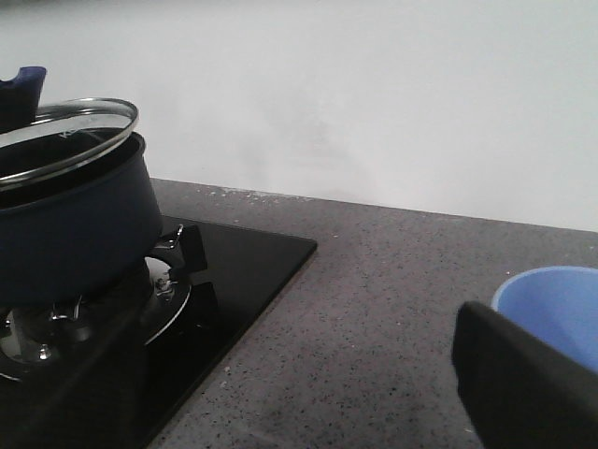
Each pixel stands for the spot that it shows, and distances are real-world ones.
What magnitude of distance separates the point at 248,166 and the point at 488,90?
0.314 metres

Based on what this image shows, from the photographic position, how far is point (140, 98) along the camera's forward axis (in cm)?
65.5

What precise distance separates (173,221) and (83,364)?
499 mm

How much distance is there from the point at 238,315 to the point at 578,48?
0.359 meters

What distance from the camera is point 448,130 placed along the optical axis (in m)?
0.462

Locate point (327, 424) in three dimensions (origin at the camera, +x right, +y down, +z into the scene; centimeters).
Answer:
(1.6, 13.4, 29.4)

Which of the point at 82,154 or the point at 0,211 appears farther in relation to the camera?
the point at 82,154

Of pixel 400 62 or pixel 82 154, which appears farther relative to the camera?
pixel 400 62

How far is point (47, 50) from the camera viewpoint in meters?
0.696

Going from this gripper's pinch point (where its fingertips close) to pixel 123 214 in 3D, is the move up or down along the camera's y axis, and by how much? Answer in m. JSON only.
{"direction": "up", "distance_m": 0.032}

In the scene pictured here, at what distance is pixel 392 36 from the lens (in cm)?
45.5

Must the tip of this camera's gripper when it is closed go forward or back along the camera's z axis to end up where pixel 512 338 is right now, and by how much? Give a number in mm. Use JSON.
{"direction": "back", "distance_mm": 25}

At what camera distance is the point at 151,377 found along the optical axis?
33.9 centimetres

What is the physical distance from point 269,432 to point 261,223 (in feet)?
0.926

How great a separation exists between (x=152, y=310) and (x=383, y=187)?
28.4 cm

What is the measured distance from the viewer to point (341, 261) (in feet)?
1.491

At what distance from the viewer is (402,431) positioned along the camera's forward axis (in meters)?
0.283

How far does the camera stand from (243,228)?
51.9 centimetres

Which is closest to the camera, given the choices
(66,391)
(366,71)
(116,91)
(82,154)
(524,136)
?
(66,391)

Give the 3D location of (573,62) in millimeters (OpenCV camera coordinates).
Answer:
(226, -127, 386)

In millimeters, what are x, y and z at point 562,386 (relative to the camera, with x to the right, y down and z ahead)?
(42, 28, 75)

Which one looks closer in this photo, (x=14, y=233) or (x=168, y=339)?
(x=14, y=233)

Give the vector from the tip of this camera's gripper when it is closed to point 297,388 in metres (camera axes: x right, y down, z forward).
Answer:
(-0.004, 0.090, 0.205)

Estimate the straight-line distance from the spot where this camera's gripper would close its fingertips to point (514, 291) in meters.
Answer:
0.158

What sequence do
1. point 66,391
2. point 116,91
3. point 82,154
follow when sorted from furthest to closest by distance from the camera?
point 116,91, point 82,154, point 66,391

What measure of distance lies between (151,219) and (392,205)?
0.279m

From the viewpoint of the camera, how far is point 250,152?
1.981ft
